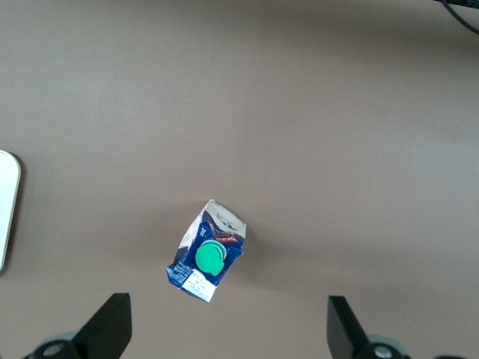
**Is the milk at [207, 251] on the gripper's right or left side?
(a) left
(b) right**
(a) left

**The milk at [207, 251]: how far in front of the fingers, along the direction the hand points?
(a) 3.7 inches
(b) 8.0 inches**
(b) 8.0 inches

